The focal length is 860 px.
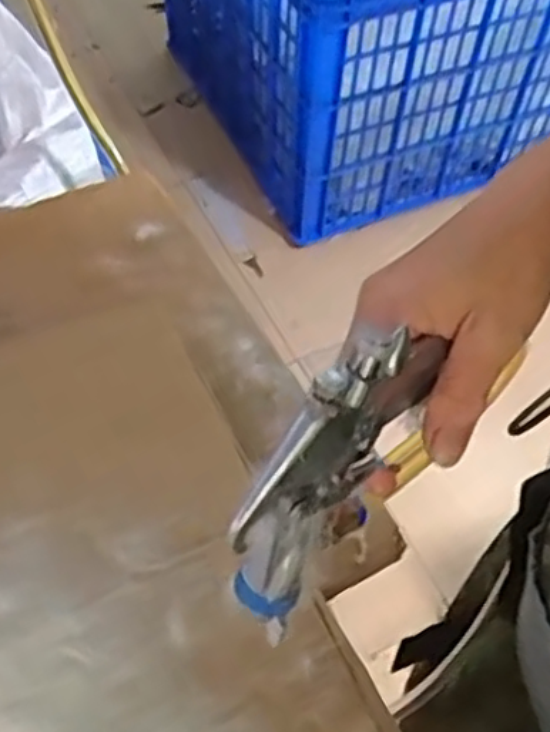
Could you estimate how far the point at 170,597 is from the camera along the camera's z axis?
1.490ft

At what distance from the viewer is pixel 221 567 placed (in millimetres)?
465

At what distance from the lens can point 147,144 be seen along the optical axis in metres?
1.74

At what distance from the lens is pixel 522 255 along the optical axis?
13.27 inches

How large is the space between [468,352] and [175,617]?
218 mm

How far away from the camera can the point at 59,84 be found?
0.80 metres

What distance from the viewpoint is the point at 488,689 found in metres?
0.52

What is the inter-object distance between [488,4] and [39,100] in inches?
32.84

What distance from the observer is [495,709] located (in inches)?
20.03

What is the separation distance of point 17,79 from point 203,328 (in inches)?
14.83

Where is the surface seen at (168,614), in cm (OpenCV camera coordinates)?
(-5.6, 13.1, 44.8)

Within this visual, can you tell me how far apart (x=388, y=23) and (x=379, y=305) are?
1.07 m

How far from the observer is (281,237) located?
1.63 metres

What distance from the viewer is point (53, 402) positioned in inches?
20.87

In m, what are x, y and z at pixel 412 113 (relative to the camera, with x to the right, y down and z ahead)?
(0.233, -0.429, 1.475)

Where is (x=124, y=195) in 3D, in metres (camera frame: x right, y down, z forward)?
(-0.114, -0.129, 0.652)
